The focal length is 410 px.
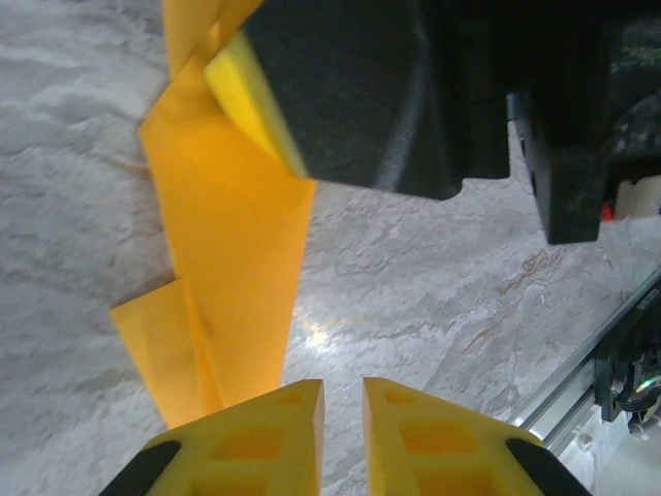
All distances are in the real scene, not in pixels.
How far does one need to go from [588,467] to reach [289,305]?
323mm

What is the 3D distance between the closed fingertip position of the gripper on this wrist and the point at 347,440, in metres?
0.082

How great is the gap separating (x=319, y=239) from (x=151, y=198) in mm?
57

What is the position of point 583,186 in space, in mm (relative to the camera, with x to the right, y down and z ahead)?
(42, -11, 69)

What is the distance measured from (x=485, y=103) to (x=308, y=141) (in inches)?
1.46

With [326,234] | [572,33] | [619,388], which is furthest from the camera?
[619,388]

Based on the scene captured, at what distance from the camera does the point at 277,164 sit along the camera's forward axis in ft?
0.418

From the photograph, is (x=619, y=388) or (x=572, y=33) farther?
(x=619, y=388)

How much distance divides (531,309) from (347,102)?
8.22 inches

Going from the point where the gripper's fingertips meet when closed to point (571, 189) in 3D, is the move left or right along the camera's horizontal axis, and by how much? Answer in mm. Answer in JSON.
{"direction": "right", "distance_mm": 40}

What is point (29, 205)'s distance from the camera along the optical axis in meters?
0.094

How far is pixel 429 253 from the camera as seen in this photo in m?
0.180

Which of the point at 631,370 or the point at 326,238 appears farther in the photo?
the point at 631,370

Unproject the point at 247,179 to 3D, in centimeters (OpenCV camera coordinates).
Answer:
(-2.7, -2.1, 12.3)

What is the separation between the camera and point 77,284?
10.1 centimetres

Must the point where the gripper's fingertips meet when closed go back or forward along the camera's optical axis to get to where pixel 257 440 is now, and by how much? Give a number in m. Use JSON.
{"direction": "back", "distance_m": 0.023}

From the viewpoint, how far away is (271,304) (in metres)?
0.133

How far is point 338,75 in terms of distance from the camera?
76 mm

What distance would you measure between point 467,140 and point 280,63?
0.138 feet

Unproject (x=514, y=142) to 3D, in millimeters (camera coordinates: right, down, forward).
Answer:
(93, -55, 210)

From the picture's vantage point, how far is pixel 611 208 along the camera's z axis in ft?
0.241

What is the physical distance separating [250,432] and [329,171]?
0.056 metres

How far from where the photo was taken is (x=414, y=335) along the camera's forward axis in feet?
0.592

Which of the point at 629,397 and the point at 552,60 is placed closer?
the point at 552,60

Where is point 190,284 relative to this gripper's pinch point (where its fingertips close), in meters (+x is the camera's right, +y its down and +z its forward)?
(-0.044, -0.024, 0.025)

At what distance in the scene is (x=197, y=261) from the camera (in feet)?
0.388

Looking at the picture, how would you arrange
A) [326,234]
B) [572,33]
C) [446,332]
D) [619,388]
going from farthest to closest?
[619,388], [446,332], [326,234], [572,33]
